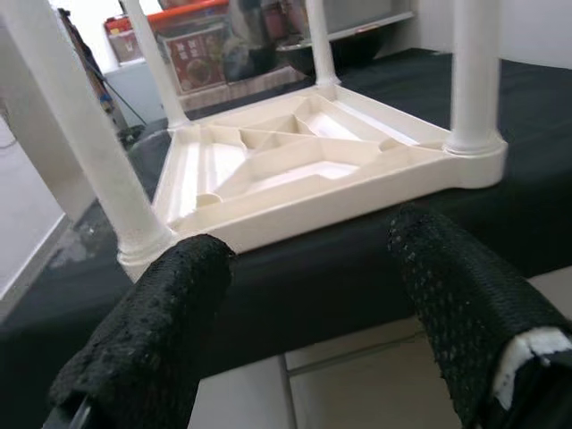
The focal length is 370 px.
* **distance camera to the point at (39, 276):** 388mm.
* **camera-to-point at (195, 14) distance:** 1255mm.
* **the point at (413, 123) depth:** 466mm.
* **real distance the point at (164, 316) to the point at (468, 257):** 59mm.
* **depth reading for the point at (454, 195):** 334mm.
* **camera depth of the point at (164, 316):** 65mm.
